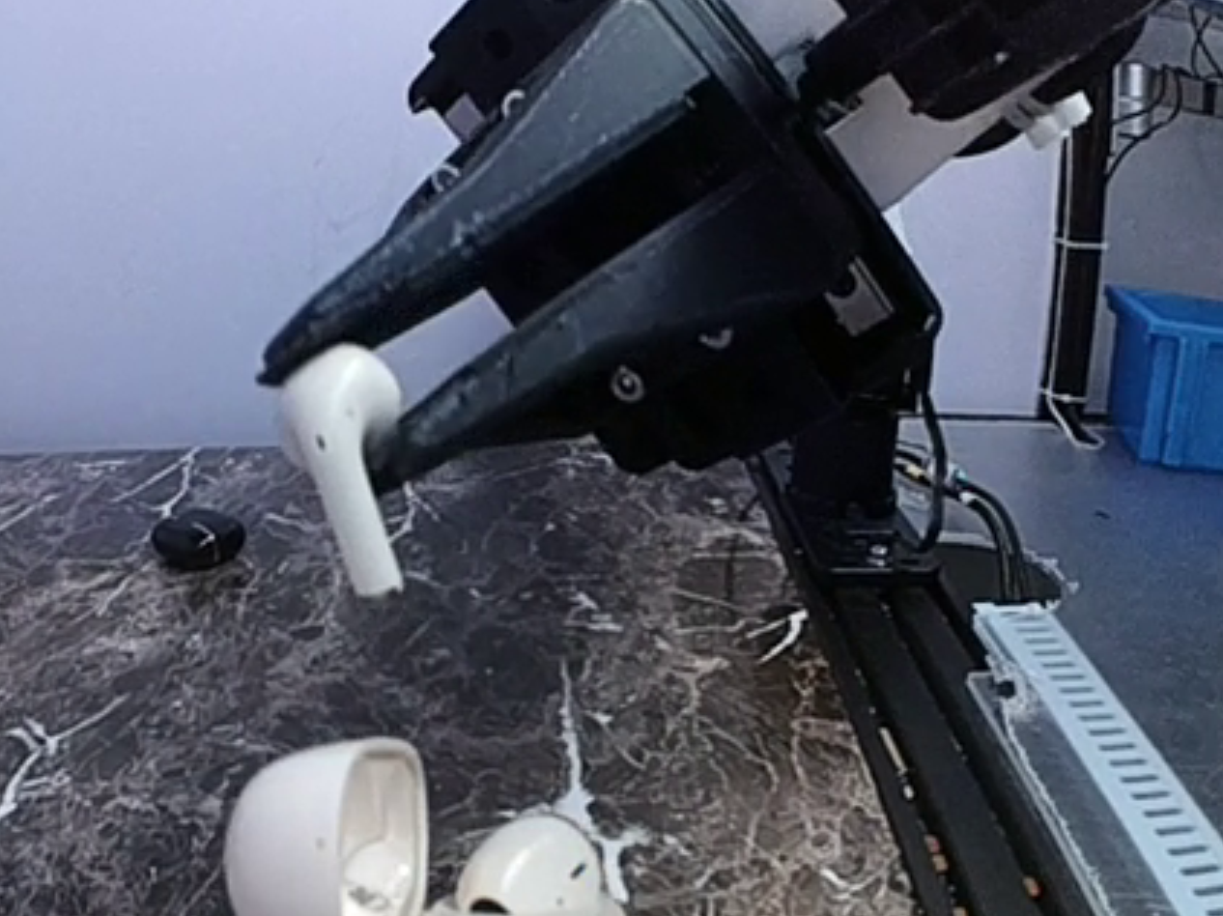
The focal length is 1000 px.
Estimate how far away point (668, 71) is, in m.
0.135
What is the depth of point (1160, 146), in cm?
77.2
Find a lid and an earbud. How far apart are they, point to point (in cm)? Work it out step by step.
Lid: pixel (326, 836), depth ≈ 7.9 cm
Earbud: pixel (337, 401), depth ≈ 11.4 cm
Gap in the image plane ≈ 4.1 cm
Depth gap = 11.4 − 7.9 = 3.5 cm
Distance = √(gap in the image plane² + depth gap²) = √(4.1² + 3.5²) = 5.4 cm
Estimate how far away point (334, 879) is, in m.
0.077
